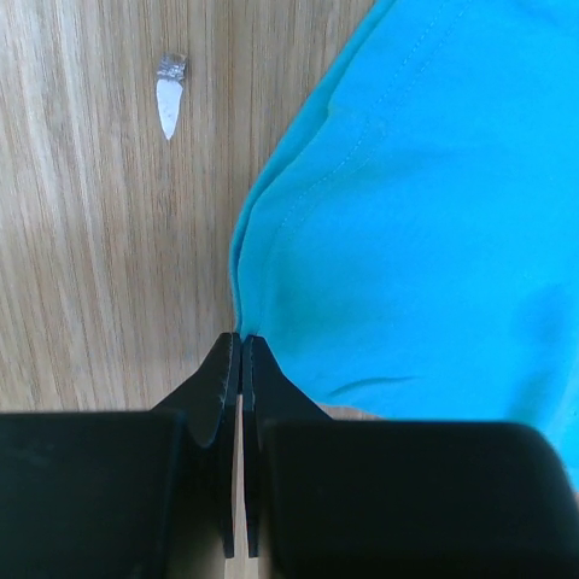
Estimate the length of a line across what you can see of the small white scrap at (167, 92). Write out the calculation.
Physical span ~ 2.0 cm
Opposite edges: (163, 131), (173, 53)
Span in the image = sqrt((173 - 163)**2 + (131 - 53)**2) = 79 px
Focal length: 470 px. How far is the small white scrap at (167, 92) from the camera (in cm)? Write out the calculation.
Distance from the camera = focal length * physical span / span in the image = 470 * 2.0 / 79 = 11.9 cm
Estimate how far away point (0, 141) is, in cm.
12.8
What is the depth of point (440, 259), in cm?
16.1
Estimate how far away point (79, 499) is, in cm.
3.1
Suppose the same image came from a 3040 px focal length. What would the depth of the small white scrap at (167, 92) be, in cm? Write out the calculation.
Distance from the camera = focal length * physical span / span in the image = 3040 * 2.0 / 79 = 77.0 cm
